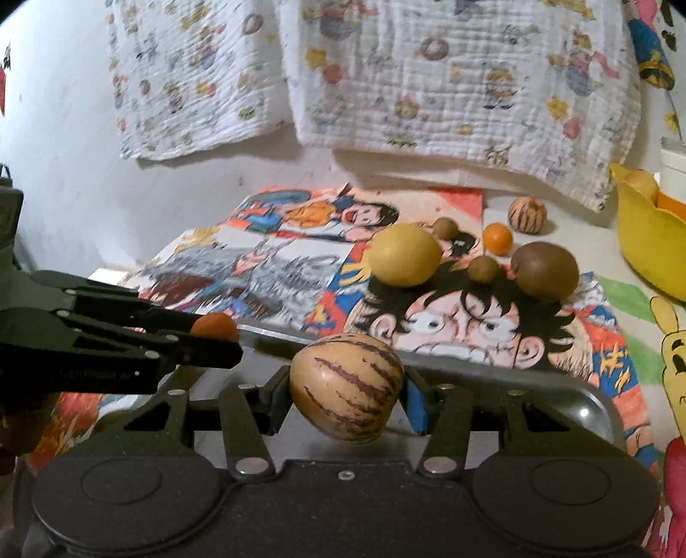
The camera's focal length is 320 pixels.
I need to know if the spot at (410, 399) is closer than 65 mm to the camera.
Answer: No.
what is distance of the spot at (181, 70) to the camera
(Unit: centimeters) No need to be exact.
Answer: Looks like 42 cm.
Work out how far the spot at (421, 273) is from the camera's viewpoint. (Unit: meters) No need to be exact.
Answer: Maybe 0.26 m.
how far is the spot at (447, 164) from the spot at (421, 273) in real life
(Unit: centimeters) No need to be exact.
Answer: Roughly 21 cm in a straight line.
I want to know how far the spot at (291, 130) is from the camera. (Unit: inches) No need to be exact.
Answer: 18 in.
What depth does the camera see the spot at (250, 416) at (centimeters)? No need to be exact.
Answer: The camera is 8 cm from the spot at (250, 416).
